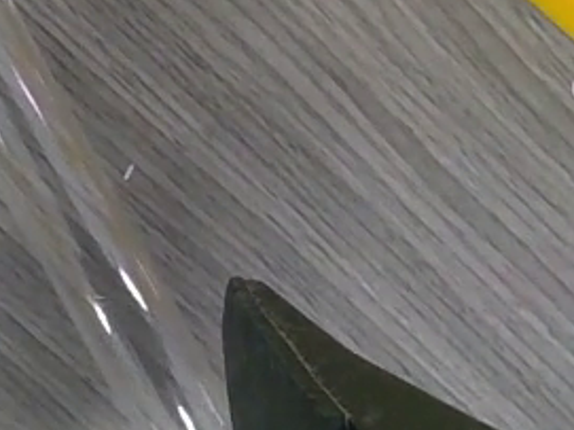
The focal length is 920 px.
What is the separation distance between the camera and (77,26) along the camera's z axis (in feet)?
0.54

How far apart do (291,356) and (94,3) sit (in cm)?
8.7

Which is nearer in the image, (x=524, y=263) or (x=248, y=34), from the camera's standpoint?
(x=248, y=34)

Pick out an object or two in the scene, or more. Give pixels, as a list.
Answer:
- thin clear rod (1, 81)

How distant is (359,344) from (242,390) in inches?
2.52

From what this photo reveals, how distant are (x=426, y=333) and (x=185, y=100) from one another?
0.222 feet

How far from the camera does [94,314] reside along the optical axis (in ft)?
0.57

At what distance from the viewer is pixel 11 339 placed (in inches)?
6.66

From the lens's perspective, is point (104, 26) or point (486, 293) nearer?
point (104, 26)

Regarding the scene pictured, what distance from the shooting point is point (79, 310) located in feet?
0.56

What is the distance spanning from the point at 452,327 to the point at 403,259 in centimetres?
1.8

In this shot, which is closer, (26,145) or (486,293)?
(26,145)

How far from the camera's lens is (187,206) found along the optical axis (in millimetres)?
175

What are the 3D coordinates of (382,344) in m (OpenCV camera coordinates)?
(0.018, 0.026, 0.191)

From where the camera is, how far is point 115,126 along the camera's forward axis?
0.553 feet

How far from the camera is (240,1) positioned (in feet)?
0.56

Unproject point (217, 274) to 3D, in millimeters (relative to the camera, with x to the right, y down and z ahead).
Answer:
(-14, 11, 179)

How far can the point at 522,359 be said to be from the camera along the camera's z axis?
0.20m
